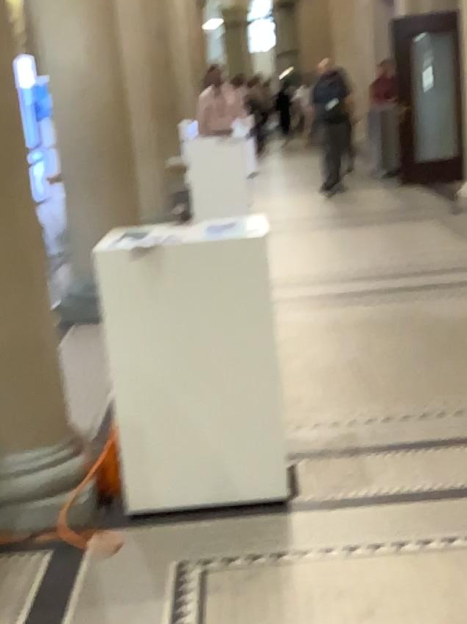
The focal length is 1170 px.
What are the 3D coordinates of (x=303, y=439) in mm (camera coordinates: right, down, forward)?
(290, 529, 4827)

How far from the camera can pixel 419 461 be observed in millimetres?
4530

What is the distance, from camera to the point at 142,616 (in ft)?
11.2

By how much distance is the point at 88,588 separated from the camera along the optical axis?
3.66 m

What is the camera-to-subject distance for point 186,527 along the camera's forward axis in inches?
162

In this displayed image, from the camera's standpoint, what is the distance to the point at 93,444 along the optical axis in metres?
4.51

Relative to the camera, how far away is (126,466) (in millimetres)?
4203

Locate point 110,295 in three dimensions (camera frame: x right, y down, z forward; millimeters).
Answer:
(-429, -56, 4083)

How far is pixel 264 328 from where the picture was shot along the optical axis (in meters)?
4.10

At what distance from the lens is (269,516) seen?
4145 millimetres

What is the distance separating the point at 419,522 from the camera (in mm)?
3977
